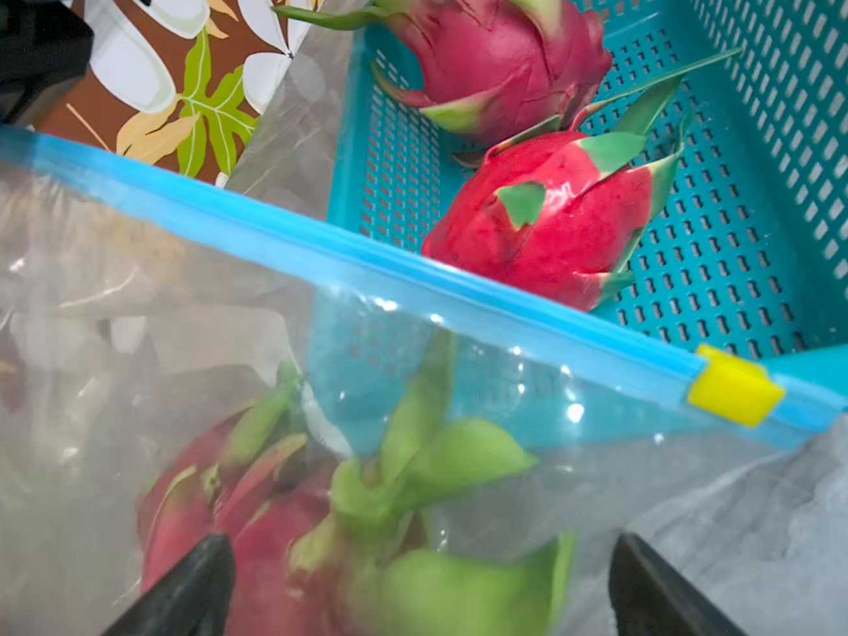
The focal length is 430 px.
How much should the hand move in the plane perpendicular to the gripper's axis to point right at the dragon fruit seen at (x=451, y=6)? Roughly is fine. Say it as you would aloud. Right two centimetres / up thirteen centimetres
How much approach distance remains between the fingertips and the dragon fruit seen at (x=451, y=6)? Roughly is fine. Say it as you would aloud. Twenty-six centimetres
